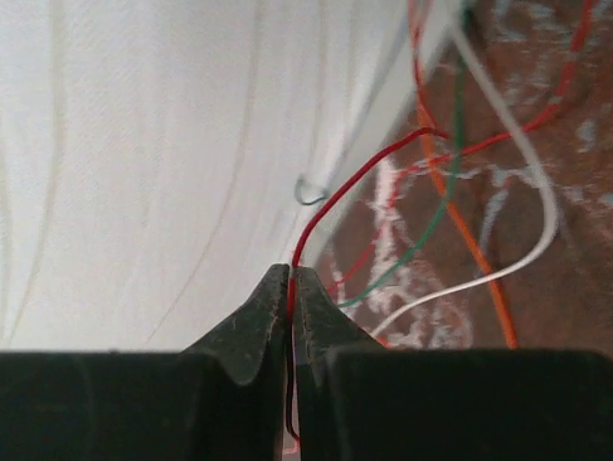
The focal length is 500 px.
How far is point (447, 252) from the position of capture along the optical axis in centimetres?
20.7

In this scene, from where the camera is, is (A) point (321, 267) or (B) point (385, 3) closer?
(B) point (385, 3)

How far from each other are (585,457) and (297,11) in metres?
0.18

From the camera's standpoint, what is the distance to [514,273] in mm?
177

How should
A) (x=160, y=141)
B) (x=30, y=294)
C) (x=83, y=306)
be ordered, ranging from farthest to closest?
(x=83, y=306) → (x=30, y=294) → (x=160, y=141)

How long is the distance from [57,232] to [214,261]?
0.12m

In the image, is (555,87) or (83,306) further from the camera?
(83,306)

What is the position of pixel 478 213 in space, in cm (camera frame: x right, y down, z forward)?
(6.4, -0.6, 18.5)

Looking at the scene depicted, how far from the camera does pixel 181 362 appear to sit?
34 mm

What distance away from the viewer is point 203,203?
27.1cm

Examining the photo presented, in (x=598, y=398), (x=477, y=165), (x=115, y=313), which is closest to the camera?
(x=598, y=398)

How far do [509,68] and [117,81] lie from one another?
136 millimetres

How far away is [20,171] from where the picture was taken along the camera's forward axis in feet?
0.64

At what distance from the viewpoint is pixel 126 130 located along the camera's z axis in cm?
20.0

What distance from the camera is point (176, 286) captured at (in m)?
0.35

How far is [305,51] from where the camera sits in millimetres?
202

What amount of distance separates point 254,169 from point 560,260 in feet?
0.52

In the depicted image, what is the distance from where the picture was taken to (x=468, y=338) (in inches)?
8.17

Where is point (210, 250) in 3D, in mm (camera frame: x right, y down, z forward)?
(-63, 13, 323)

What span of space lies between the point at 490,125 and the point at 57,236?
0.20m

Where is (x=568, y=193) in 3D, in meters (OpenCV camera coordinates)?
(0.079, -0.011, 0.149)

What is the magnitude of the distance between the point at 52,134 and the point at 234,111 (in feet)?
0.25
